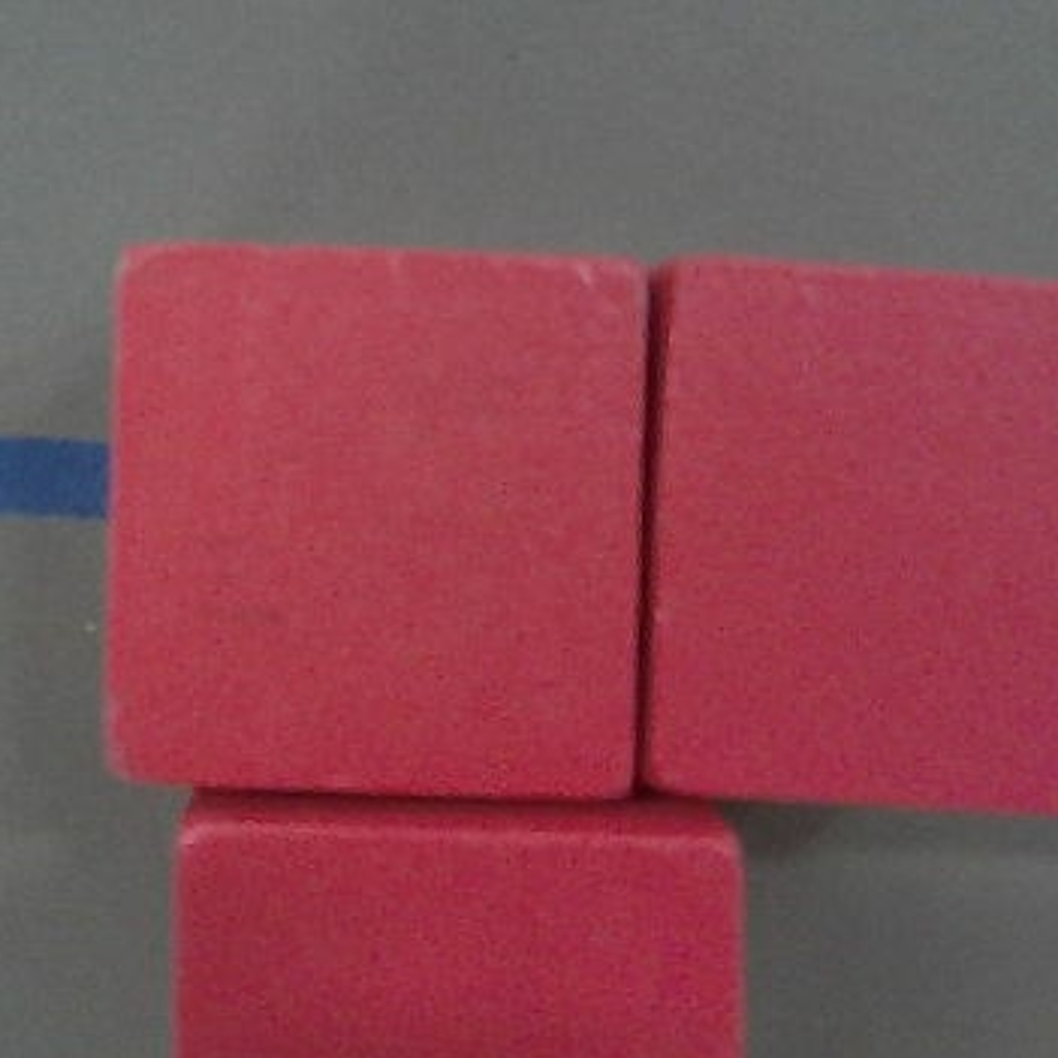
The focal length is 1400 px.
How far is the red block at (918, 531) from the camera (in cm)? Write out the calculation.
Actual size ≈ 4.9 cm
Edges: (905, 803), (932, 276)
Size in the image = √((932 - 905)² + (803 - 276)²) = 528 px
Distance = focal length · actual size / size in the image = 1400 · 4.9 / 528 = 13.0 cm
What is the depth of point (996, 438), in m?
0.131
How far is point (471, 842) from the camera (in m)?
0.129
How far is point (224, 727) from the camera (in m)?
0.131
